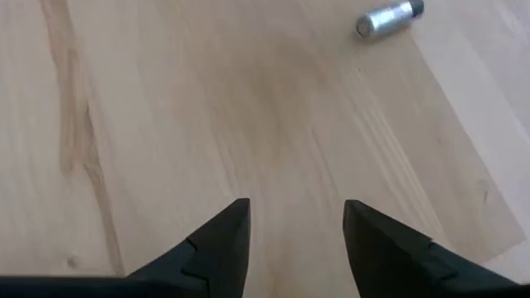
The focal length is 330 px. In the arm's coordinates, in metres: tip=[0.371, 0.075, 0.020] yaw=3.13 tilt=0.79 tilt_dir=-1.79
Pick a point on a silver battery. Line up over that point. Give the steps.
Silver battery: pixel (387, 17)
Going straight down, the gripper lands at: (281, 223)
Gap right in the image ≈ 0.065 m
Gap up in the image ≈ 0.121 m
Image right, in the arm's axes = (cos(yaw), sin(yaw)) = (cos(3.13), sin(3.13)) = (-1.000, 0.012)
Image up, in the arm's axes = (-sin(yaw), cos(yaw)) = (-0.012, -1.000)
Move = gap right * image right + gap up * image up = 0.065 * (-1.000, 0.012) + 0.121 * (-0.012, -1.000) = (-0.066, -0.120) m
Target = tip + move = (0.371, 0.075) + (-0.066, -0.120) = (0.305, -0.045) m
Length of the move = sqrt((-0.066)^2 + (-0.120)^2) = 0.137 m
Lined up already (within 0.02 m)? 0.137 >= 0.02, so no
